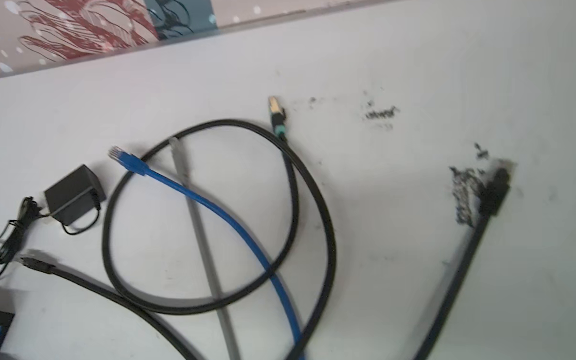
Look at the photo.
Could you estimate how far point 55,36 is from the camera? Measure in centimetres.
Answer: 43.2 centimetres.
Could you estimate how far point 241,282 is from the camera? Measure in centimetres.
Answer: 24.7 centimetres.
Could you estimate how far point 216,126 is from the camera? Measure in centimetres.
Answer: 33.0 centimetres.
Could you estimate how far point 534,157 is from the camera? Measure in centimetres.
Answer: 28.2 centimetres.
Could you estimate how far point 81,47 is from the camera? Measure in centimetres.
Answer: 44.6 centimetres.
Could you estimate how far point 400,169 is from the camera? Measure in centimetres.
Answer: 28.7 centimetres.
